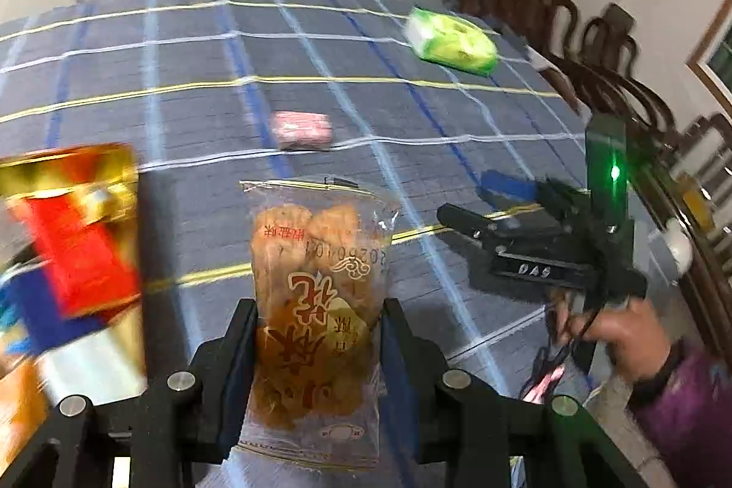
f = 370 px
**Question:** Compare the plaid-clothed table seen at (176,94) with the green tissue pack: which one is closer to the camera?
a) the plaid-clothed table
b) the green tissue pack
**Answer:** a

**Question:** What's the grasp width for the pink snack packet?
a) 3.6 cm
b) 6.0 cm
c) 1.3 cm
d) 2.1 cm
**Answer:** a

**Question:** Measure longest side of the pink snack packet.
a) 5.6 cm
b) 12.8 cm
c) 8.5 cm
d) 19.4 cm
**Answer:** a

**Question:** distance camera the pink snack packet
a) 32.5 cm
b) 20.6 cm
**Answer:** a

